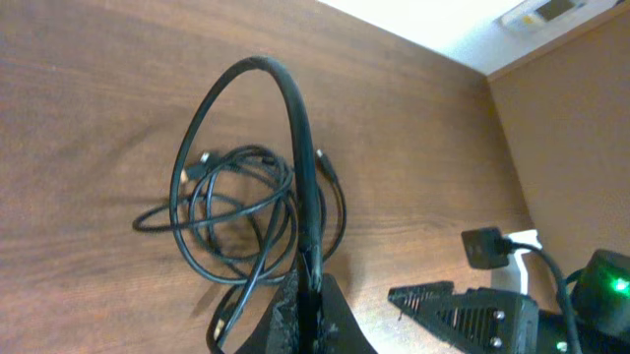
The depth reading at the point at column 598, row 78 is 73.6 cm.
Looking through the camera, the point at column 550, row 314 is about 30.2 cm away.
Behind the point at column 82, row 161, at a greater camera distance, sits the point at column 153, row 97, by 5.4 cm.
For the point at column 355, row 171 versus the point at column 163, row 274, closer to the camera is the point at column 163, row 274.
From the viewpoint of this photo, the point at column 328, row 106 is 49.9 cm away.
